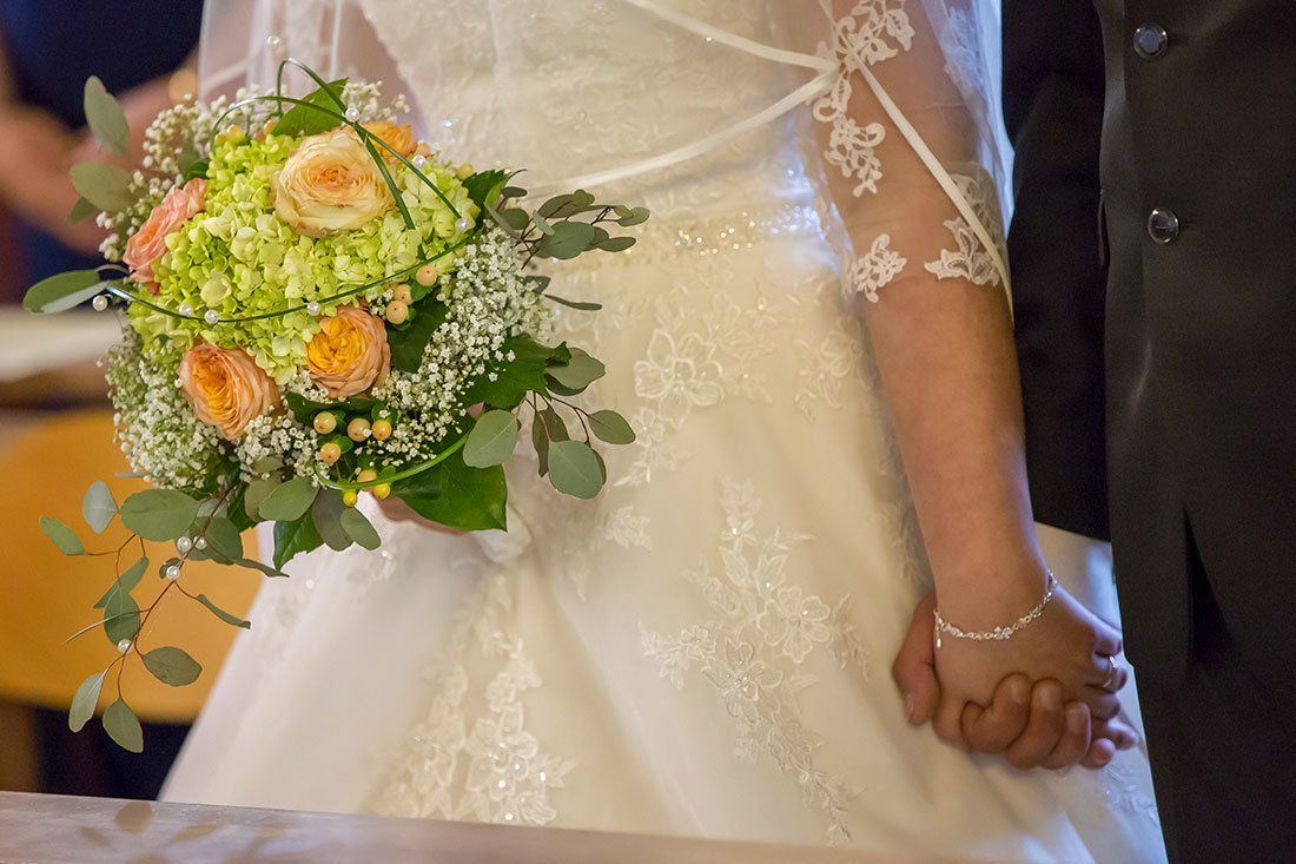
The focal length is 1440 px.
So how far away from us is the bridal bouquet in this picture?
About 73.1 cm.
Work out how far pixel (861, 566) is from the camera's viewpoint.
About 85.4 cm.
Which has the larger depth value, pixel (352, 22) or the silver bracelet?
Pixel (352, 22).
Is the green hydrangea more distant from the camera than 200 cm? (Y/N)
N.
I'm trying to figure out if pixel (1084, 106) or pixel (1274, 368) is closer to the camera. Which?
Pixel (1274, 368).
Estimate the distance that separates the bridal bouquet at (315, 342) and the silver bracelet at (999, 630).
About 40.9 cm.
